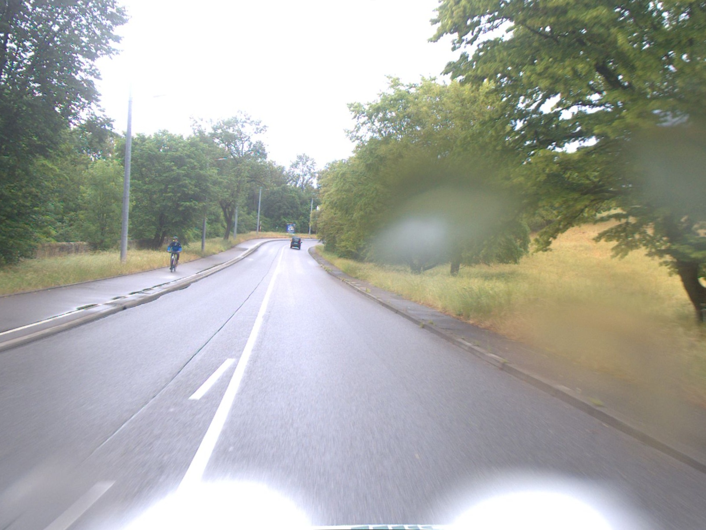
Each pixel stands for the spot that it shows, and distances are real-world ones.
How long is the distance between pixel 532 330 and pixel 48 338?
8827 millimetres

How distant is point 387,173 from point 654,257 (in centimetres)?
3190

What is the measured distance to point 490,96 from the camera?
18406 millimetres

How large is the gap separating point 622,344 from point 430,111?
115ft

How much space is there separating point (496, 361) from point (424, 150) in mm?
35715

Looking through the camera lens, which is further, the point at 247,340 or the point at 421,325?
the point at 421,325

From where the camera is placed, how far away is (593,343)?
33.7 ft

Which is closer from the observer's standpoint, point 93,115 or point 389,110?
point 93,115

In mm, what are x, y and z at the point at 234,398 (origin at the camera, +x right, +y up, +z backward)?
(-1284, -1386, -7801)

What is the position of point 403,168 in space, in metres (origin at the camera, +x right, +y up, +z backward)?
(3.17, 5.77, -44.76)

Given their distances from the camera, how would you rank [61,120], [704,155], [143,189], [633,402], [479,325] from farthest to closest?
[143,189] > [61,120] > [479,325] > [704,155] > [633,402]

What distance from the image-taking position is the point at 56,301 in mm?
18877

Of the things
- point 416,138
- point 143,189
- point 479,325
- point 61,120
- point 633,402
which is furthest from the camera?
point 143,189

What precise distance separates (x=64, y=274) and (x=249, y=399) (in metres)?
22.3

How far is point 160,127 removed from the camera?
6448cm

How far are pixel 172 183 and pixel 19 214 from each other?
3333 cm

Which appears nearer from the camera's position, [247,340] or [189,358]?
[189,358]

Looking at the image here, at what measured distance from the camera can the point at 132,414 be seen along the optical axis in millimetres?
7083

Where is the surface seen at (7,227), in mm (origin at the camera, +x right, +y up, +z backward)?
(-12272, 1273, -25633)

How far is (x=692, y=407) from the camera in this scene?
7.36 metres

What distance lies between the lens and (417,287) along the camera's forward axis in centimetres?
2560

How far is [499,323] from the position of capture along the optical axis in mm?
15360

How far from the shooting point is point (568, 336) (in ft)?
38.5
